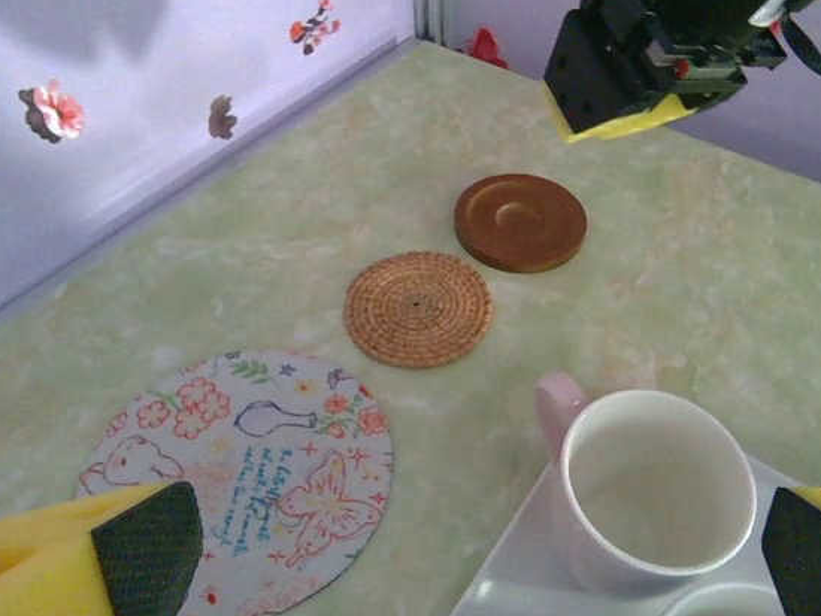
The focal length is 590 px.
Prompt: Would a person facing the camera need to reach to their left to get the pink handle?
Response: yes

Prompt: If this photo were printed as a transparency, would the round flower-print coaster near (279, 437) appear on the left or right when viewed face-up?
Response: left

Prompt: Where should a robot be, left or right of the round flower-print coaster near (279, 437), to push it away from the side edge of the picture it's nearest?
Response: left

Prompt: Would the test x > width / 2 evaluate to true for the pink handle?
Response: yes

